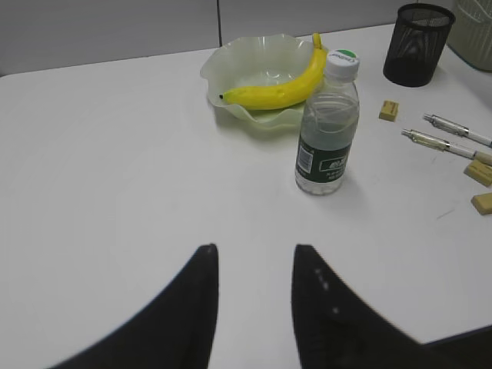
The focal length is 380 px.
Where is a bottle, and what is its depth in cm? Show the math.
Location: (330, 118)
Edge pixels: (303, 116), (356, 127)
Apparent size = √((356 - 303)² + (127 - 116)²) = 54 px
True size ≈ 5.5 cm
Depth = focal length × true size / apparent size = 380 × 5.5 / 54 = 38.7 cm
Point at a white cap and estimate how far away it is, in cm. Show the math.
Location: (342, 61)
Edge pixels: (327, 62), (357, 69)
Apparent size = √((357 - 327)² + (69 - 62)²) = 31 px
True size ≈ 2.9 cm
Depth = focal length × true size / apparent size = 380 × 2.9 / 31 = 35.5 cm
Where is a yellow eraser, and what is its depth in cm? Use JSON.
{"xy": [388, 113], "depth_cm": 54.7}
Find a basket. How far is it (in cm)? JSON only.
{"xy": [470, 36], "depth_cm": 62.8}
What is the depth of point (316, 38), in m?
0.580
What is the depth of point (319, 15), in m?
0.711
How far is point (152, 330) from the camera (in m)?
0.073
